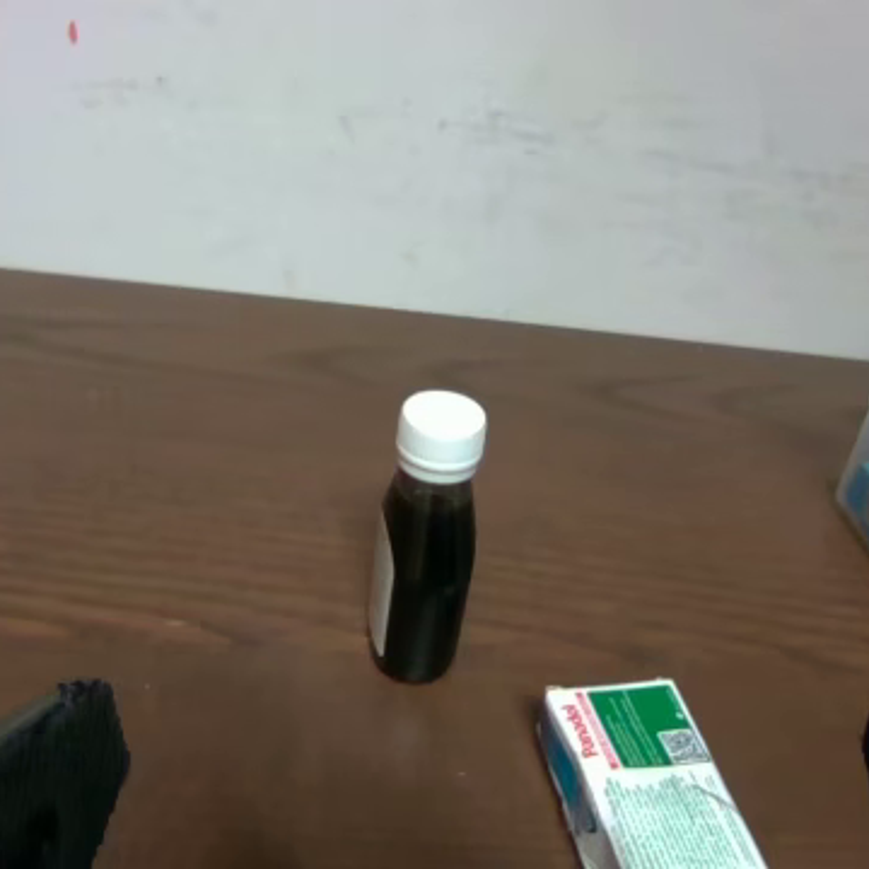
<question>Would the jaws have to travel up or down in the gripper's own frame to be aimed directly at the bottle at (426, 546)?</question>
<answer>down</answer>
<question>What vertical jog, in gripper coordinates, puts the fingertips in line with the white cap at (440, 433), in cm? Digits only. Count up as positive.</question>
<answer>-4.1</answer>
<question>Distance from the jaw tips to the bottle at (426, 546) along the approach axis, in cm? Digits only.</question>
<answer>16.1</answer>
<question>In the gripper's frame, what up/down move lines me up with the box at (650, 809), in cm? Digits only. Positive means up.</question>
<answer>-13.8</answer>
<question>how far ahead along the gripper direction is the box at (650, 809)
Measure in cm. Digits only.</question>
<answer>9.6</answer>
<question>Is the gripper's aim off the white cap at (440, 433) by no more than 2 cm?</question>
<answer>No</answer>
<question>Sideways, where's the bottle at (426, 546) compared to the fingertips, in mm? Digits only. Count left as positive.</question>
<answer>16</answer>
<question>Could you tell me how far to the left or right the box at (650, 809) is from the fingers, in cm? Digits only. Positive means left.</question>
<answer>-5.5</answer>
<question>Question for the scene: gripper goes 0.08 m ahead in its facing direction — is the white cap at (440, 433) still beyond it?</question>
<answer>Yes</answer>
